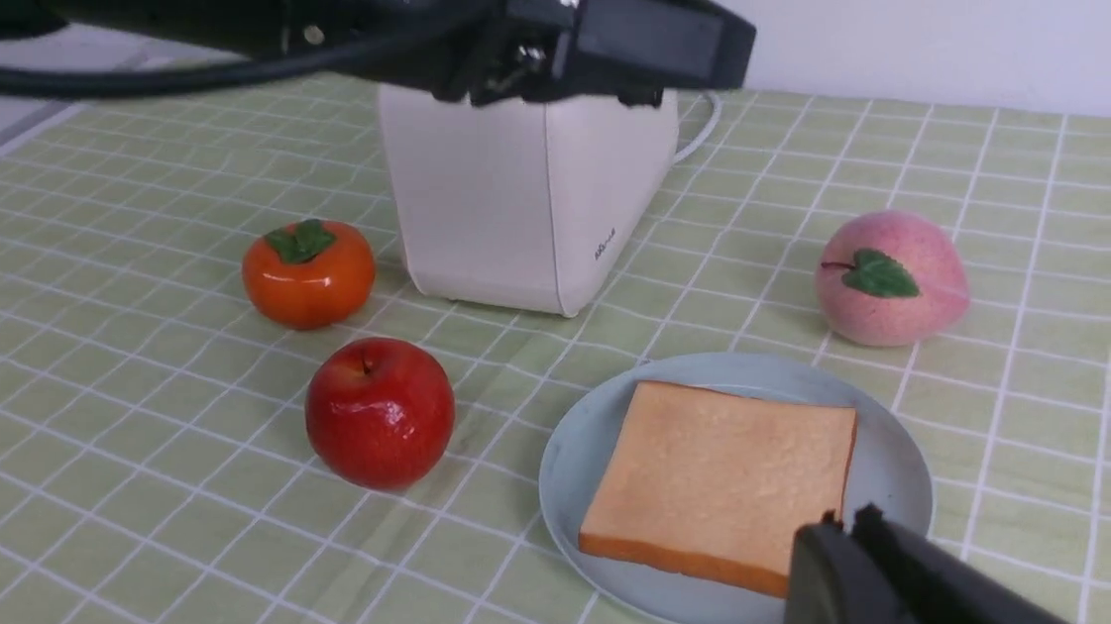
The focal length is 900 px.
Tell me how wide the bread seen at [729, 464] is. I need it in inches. For the bread seen at [729, 464], the width is 4.2 inches.
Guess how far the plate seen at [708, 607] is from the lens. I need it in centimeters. The plate seen at [708, 607] has a depth from the camera of 40.3 centimeters.
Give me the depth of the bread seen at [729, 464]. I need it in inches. Seen from the camera, the bread seen at [729, 464] lies at a depth of 17.0 inches.
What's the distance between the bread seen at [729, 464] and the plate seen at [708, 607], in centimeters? From the bread seen at [729, 464] to the plate seen at [708, 607] it is 7.0 centimeters.
